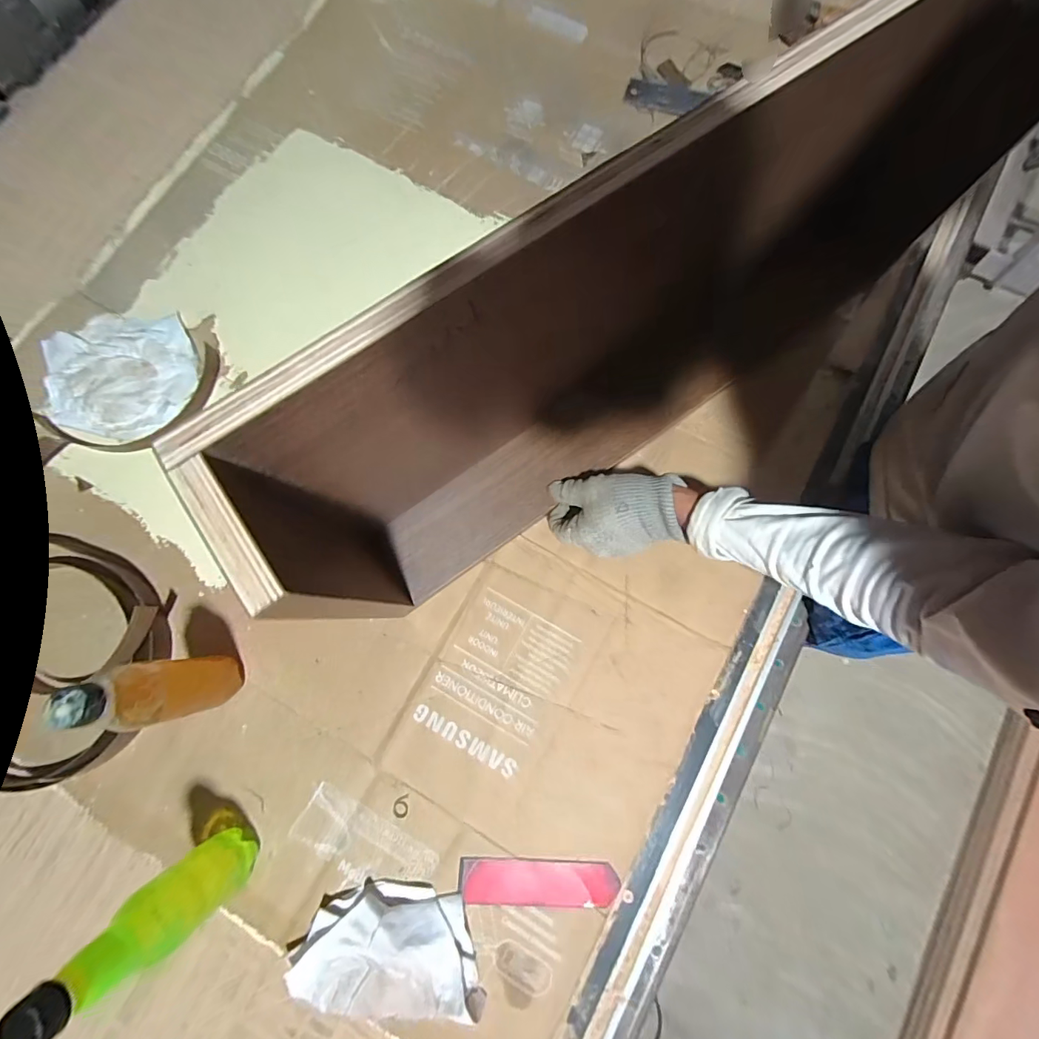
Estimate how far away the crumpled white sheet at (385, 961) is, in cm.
42.6
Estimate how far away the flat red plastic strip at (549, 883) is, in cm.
44.8
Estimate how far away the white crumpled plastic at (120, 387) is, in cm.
55.8
